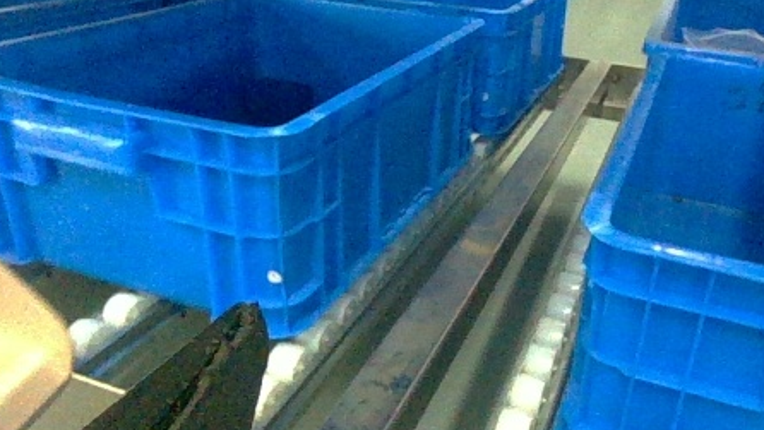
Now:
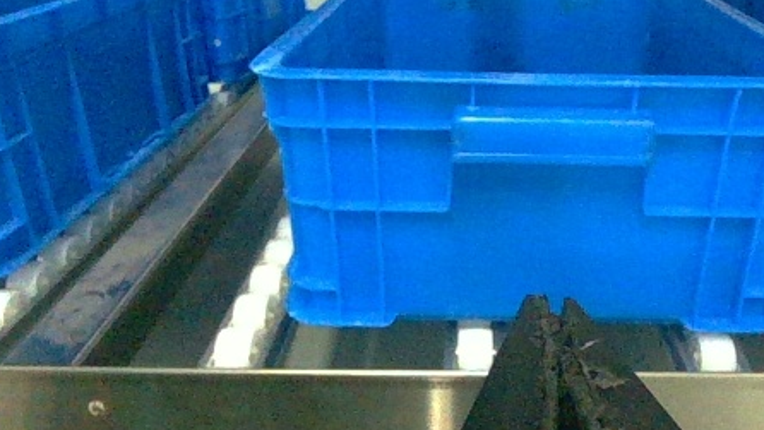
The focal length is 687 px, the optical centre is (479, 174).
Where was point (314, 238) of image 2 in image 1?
[603, 395]
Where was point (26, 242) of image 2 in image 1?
[318, 300]
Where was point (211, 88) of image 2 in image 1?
[472, 139]
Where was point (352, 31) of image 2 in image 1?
[644, 139]
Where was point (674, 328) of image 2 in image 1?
out of view
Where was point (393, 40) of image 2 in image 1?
[666, 129]
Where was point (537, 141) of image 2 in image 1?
out of view
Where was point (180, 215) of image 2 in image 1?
[452, 301]
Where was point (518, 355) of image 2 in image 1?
on the gripper
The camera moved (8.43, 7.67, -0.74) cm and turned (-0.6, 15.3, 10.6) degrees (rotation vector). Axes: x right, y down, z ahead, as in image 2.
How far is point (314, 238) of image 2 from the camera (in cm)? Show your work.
Same point in image 1: (603, 395)
Lens distortion: small
Without the rotation = (603, 395) rotated by (0.6, -15.3, -10.6) degrees = (456, 374)
Shift in x = 456 - 314 = 142 px
Pixels from centre = 456 - 479 = -23 px
Depth = (focal length * move right - pixels from centre * move ahead) / shift = (687 * 8.43 - (-23) * (-0.74)) / 142 = (5791.41 - 17.02) / 142 = 5774.39 / 142 = 40.7 cm
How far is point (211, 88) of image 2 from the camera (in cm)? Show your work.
Same point in image 1: (472, 139)
Lens distortion: small
Without the rotation = (472, 139) rotated by (0.6, -15.3, -10.6) degrees = (277, 150)
Shift in x = 277 - 211 = 66 px
Pixels from centre = 277 - 479 = -202 px
Depth = (focal length * move right - pixels from centre * move ahead) / shift = (687 * 8.43 - (-202) * (-0.74)) / 66 = (5791.41 - 149.48) / 66 = 5641.93 / 66 = 85.5 cm
